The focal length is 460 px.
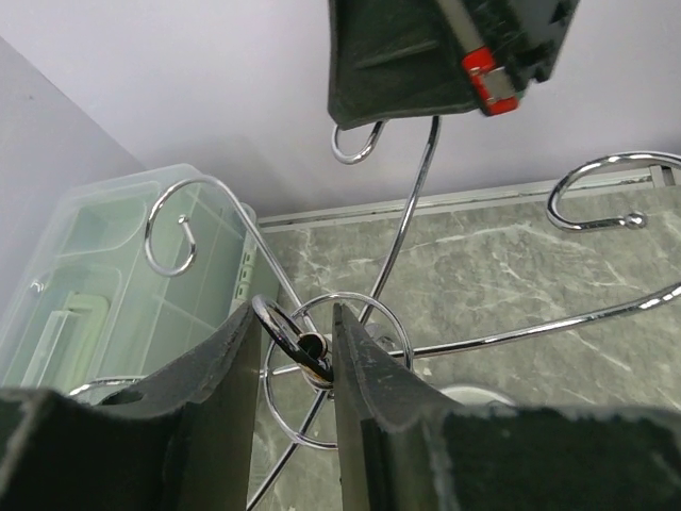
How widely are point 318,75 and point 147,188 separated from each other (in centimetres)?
21.1

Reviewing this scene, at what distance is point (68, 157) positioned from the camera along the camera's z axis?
21.11 inches

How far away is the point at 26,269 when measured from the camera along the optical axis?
461 millimetres

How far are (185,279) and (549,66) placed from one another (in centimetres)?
36.5

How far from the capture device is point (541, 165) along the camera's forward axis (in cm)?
56.3

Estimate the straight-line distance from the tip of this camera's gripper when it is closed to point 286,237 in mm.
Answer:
495

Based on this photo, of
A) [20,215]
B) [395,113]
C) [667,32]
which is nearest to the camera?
[395,113]

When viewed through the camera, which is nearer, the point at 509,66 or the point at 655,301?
the point at 509,66

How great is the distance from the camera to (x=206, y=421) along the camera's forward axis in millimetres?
67

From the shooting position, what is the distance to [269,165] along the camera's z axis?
2.029ft

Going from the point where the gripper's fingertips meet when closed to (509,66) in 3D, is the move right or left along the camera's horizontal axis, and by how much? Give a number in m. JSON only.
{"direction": "right", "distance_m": 0.056}

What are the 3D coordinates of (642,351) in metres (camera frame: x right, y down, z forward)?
(0.268, 0.086, 0.418)

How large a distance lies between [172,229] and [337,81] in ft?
0.960

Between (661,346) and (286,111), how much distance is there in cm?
43.9

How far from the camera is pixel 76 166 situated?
21.39 inches

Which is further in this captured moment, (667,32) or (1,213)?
(1,213)

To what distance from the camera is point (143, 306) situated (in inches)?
15.04

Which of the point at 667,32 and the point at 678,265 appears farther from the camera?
the point at 678,265

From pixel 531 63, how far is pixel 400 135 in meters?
0.435

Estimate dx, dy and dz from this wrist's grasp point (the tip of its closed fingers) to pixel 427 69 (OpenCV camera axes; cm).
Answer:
(4.3, -8.1, 0.8)

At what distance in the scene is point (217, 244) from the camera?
470mm

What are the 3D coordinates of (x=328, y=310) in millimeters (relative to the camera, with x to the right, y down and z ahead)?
(-15, 66, 555)

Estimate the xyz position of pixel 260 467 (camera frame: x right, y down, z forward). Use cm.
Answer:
(-8.7, 23.0, 48.9)

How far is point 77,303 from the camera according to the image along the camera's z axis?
403 millimetres

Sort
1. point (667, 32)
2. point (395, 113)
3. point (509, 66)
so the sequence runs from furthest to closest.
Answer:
point (667, 32)
point (395, 113)
point (509, 66)

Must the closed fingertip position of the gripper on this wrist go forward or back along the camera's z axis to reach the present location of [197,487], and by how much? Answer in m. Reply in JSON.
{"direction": "back", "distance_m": 0.086}

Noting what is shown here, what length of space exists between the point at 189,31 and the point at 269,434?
1.413ft
